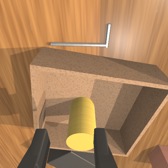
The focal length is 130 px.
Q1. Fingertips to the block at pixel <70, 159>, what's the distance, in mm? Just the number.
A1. 141

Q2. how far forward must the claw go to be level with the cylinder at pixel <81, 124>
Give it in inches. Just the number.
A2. 1.3

